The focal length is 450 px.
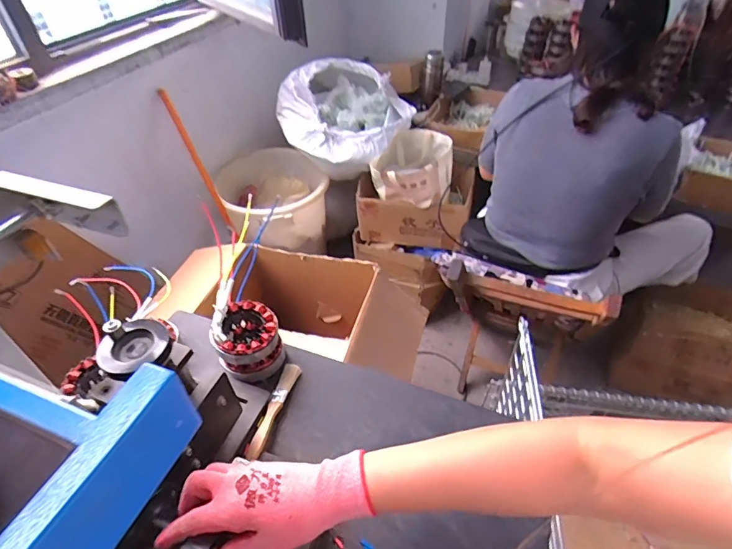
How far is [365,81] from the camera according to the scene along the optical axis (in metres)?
1.435

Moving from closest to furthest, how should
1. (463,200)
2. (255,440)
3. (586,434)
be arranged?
(586,434) → (255,440) → (463,200)

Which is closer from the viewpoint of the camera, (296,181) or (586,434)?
(586,434)

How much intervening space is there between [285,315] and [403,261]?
424 millimetres

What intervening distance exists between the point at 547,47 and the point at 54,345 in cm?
184.0

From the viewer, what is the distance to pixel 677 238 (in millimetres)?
1119

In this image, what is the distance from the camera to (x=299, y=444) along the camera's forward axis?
0.561 meters

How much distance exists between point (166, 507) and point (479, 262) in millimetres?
826

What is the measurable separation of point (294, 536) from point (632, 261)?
1.080 meters

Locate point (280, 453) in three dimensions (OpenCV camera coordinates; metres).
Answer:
(-0.106, 0.222, 0.555)

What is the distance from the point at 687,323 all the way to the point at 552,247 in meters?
0.598

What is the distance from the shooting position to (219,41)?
140.9 centimetres

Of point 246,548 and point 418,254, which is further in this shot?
point 418,254

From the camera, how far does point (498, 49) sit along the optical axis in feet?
6.340

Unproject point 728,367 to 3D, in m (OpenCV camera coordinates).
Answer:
(0.986, 0.254, 1.217)

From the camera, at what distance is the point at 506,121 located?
1025 mm

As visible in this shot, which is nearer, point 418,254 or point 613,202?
point 613,202

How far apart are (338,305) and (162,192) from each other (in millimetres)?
642

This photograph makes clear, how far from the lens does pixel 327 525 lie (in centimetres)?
36.2

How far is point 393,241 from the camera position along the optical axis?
5.028ft

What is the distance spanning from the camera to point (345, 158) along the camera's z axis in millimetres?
1395

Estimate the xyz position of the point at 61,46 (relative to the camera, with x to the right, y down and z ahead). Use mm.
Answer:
(-761, -570, 1119)

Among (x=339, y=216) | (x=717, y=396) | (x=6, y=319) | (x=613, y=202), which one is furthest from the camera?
(x=339, y=216)
